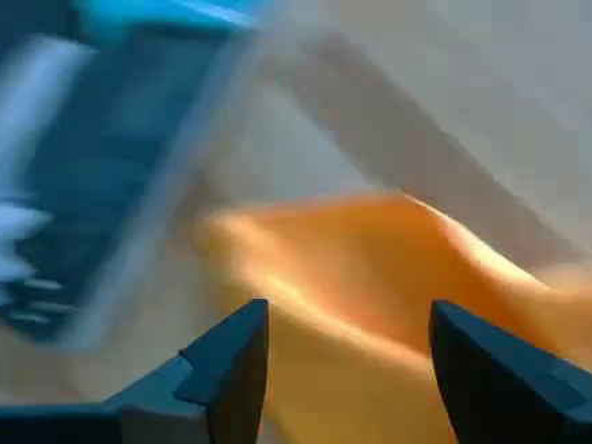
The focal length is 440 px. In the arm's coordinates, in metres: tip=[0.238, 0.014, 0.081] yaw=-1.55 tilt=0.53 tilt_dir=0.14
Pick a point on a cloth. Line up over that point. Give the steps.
Cloth: pixel (349, 262)
Spot straight below the gripper: (355, 317)
Offset right in the picture ≈ -0.002 m
Offset up in the picture ≈ 0.025 m
Picture right, in the arm's axes = (cos(yaw), sin(yaw)) = (cos(-1.55), sin(-1.55)) = (0.021, -1.000)
Picture up, in the arm's axes = (-sin(yaw), cos(yaw)) = (1.000, 0.021)
Move = offset right · picture right + offset up · picture up = -0.002 · (0.021, -1.000) + 0.025 · (1.000, 0.021) = (0.025, 0.003) m
New position = tip + move = (0.238, 0.014) + (0.025, 0.003) = (0.263, 0.017) m
Distance to move = √(0.025² + 0.003²) = 0.025 m
Already lined up (within 0.02 m)? 0.025 ≥ 0.02, so no
